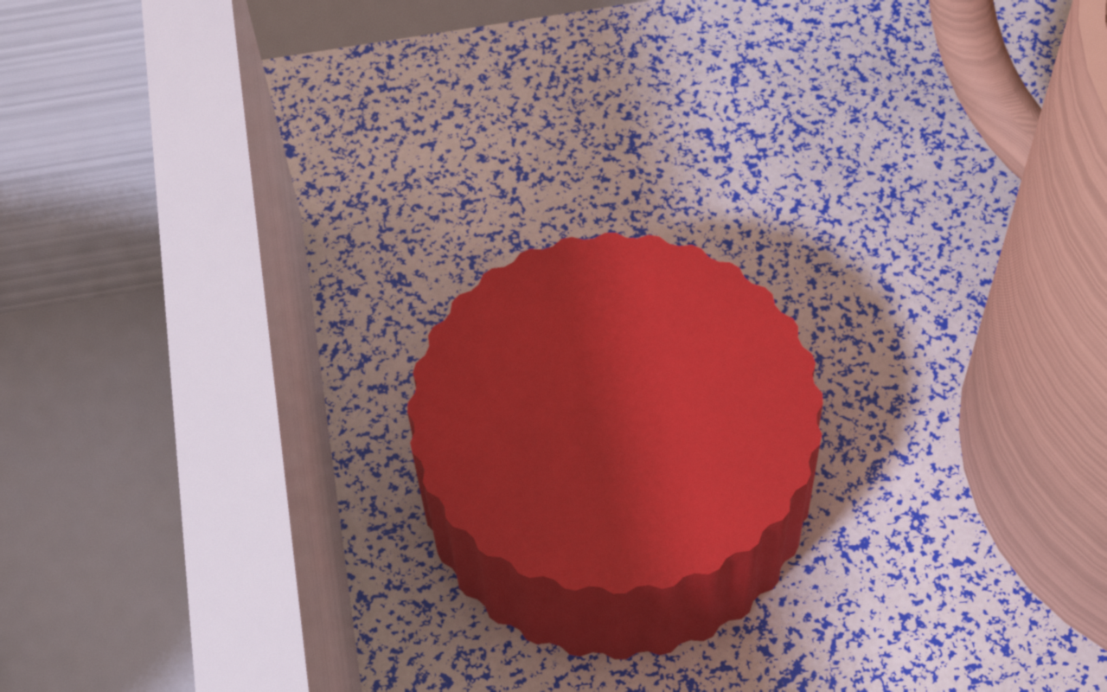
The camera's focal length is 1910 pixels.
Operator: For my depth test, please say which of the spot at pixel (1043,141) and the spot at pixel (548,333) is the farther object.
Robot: the spot at pixel (548,333)
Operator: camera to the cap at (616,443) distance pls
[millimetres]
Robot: ~274 millimetres
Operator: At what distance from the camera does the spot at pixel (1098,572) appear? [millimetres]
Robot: ~265 millimetres
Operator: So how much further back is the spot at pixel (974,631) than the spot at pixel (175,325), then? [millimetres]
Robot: ~56 millimetres
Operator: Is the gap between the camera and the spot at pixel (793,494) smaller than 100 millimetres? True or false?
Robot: false
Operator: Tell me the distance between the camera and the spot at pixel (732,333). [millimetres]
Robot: ~283 millimetres
